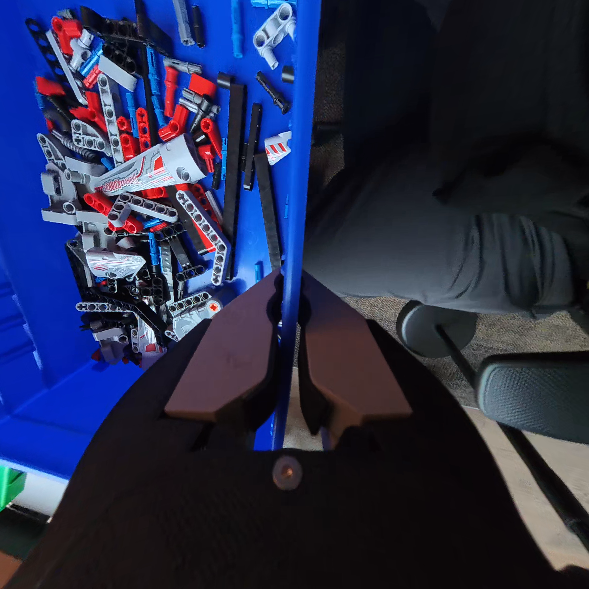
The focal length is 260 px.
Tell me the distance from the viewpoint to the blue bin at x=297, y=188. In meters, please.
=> Somewhere near 0.078 meters.
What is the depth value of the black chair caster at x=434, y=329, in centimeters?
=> The depth is 85.6 centimeters.
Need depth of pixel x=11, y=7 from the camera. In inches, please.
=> Looks like 5.8 inches.
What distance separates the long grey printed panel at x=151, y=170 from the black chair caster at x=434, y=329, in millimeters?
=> That's roughly 910 millimeters.
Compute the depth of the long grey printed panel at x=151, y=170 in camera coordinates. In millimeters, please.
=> Its depth is about 162 millimeters.
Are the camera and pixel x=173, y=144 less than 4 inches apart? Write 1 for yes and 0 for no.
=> 0
